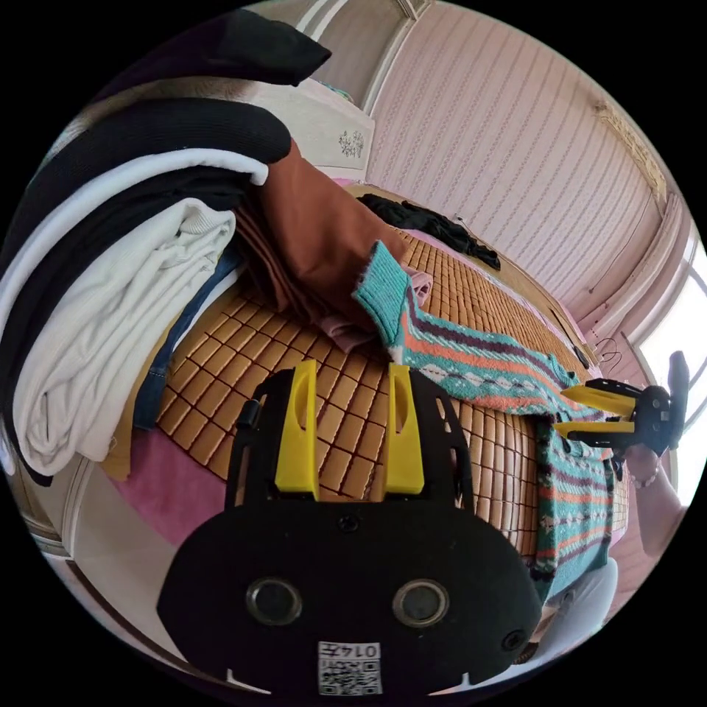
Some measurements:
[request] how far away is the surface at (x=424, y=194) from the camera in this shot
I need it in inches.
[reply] 60.7 in
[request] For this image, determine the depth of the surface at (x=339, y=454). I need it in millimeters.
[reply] 235 mm
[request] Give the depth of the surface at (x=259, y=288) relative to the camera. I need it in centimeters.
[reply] 29.5 cm
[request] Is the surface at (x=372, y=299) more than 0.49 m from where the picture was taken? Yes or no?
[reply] no
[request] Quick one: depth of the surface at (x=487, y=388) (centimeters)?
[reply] 34.1 cm
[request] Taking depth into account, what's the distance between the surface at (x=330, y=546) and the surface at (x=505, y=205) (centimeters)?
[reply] 242.4 cm
